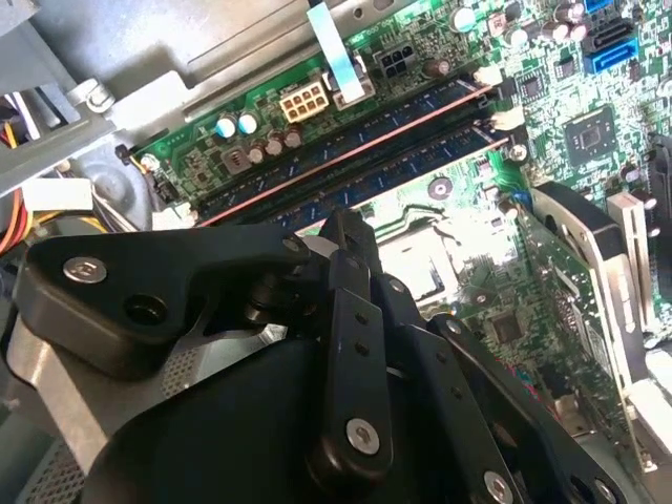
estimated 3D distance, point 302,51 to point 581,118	129 mm.
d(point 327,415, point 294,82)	151 mm.
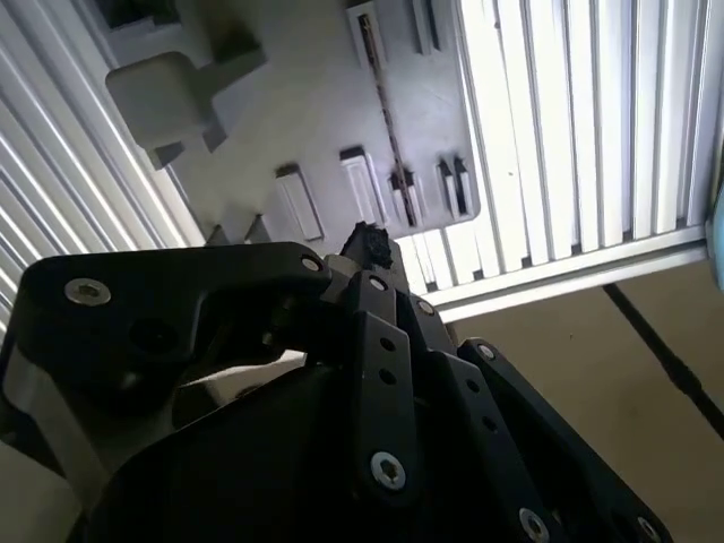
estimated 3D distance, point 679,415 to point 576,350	502 mm.
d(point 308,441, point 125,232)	337 mm.
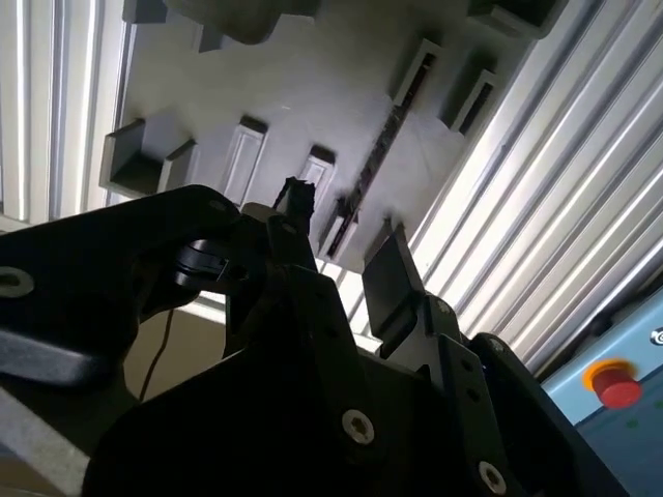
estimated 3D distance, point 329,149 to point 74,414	223 mm.
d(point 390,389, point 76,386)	56 mm.
